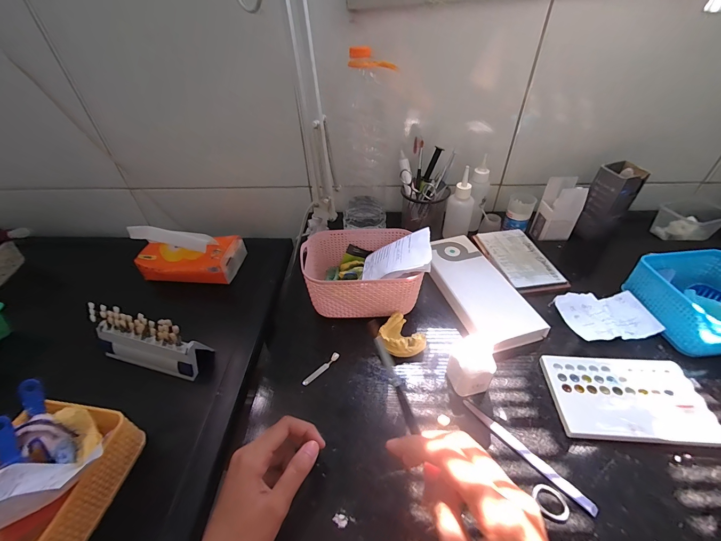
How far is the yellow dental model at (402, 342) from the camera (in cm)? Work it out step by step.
Edge pixels: (387, 320), (422, 352)
True span ≈ 6.2 cm
Apparent span = sqrt((422 - 387)^2 + (352 - 320)^2) = 47 px
Focal length ≈ 320 px
Depth = focal length * true span / apparent span = 320 * 6.2 / 47 = 42.2 cm
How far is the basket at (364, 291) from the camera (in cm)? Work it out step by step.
Edge pixels: (302, 274), (423, 274)
True span ≈ 18.4 cm
Apparent span = 423 - 302 = 121 px
Depth = focal length * true span / apparent span = 320 * 18.4 / 121 = 48.7 cm
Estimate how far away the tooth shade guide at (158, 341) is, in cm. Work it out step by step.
Edge pixels: (87, 314), (214, 350)
True span ≈ 19.9 cm
Apparent span = sqrt((214 - 87)^2 + (350 - 314)^2) = 132 px
Depth = focal length * true span / apparent span = 320 * 19.9 / 132 = 48.2 cm
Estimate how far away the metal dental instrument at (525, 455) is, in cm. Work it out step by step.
Edge pixels: (462, 401), (597, 513)
True span ≈ 17.7 cm
Apparent span = sqrt((597 - 462)^2 + (513 - 401)^2) = 175 px
Depth = focal length * true span / apparent span = 320 * 17.7 / 175 = 32.4 cm
